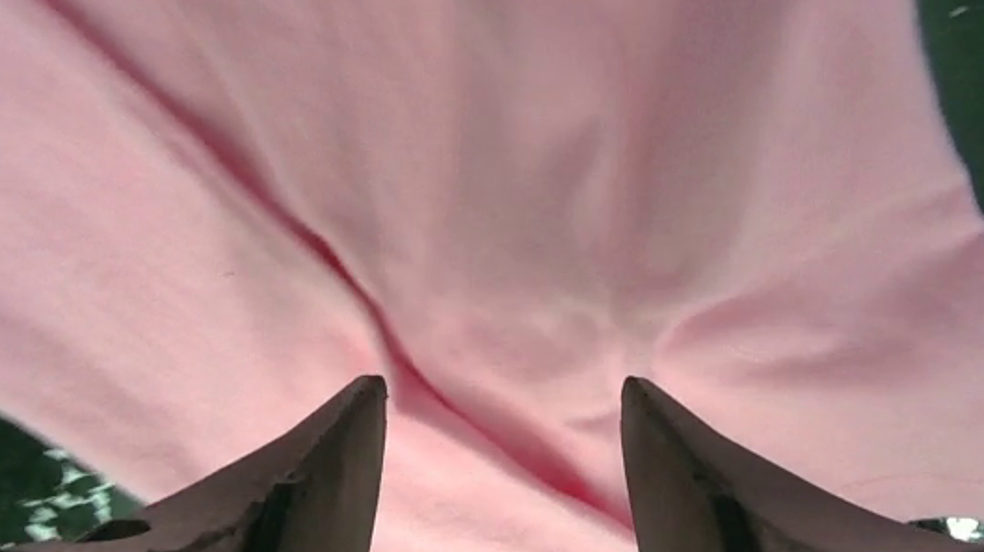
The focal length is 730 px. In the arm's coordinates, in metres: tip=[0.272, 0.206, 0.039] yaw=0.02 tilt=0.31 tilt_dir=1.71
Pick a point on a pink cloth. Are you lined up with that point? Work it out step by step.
Pink cloth: at (499, 131)
Where the gripper would land: (506, 318)
Offset right in the picture ≈ -0.001 m
Offset up in the picture ≈ 0.047 m
Picture right, in the arm's axes = (cos(yaw), sin(yaw)) = (cos(0.02), sin(0.02)) = (1.000, 0.020)
Picture up, in the arm's axes = (-sin(yaw), cos(yaw)) = (-0.020, 1.000)
Move = offset right * picture right + offset up * picture up = -0.001 * (1.000, 0.020) + 0.047 * (-0.020, 1.000) = (-0.002, 0.047) m
New position = tip + move = (0.272, 0.206) + (-0.002, 0.047) = (0.270, 0.253) m
Length of the move = sqrt((-0.002)^2 + 0.047^2) = 0.047 m
Lined up (within 0.02 m)? 0.047 >= 0.02, so no
